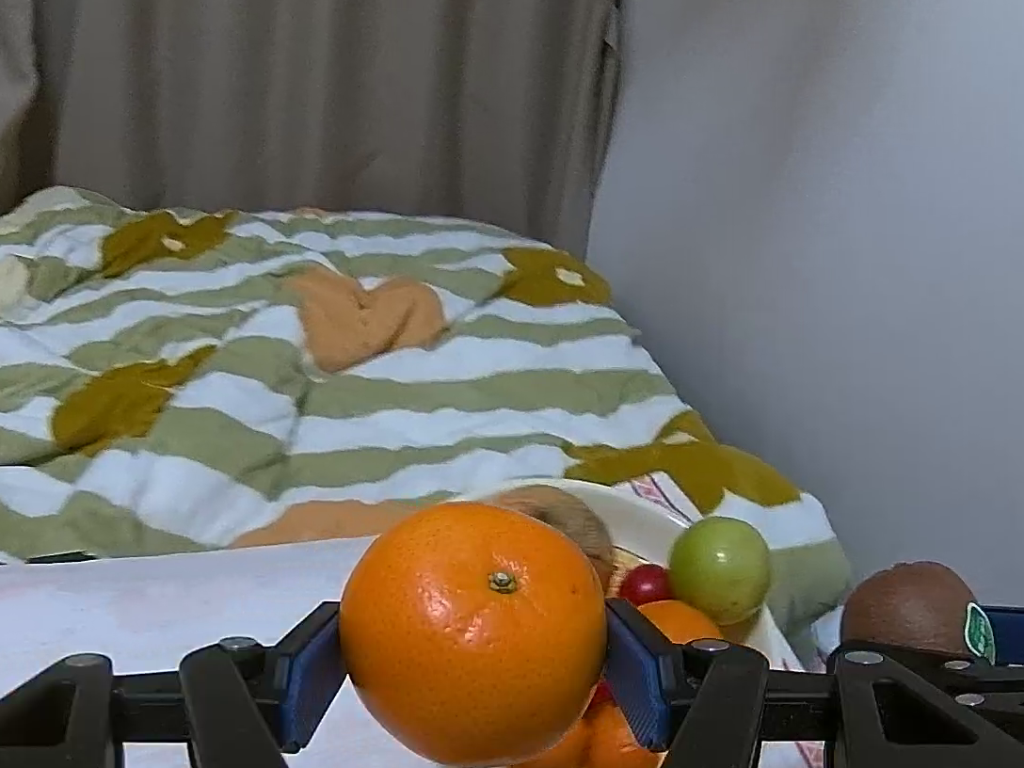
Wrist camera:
[request] Suppose someone exchanges the positions of the small red fruit seen at 656,588 and the large orange seen at 473,622; where would the small red fruit seen at 656,588 sit relative to the large orange seen at 473,622 in the photo, right or left?
[reply] Left
[request] A curtain drawn across the picture starting from the right side would cover which first, the kiwi seen at 912,605 or the large orange seen at 473,622?
[reply] The kiwi
[request] After rotating the photo 90 degrees counterclockwise, is the kiwi seen at 912,605 lower or higher than the small red fruit seen at 656,588?
[reply] Higher
[request] If both were the same real size, which would look smaller in the photo: the kiwi seen at 912,605 or the small red fruit seen at 656,588?
[reply] The small red fruit
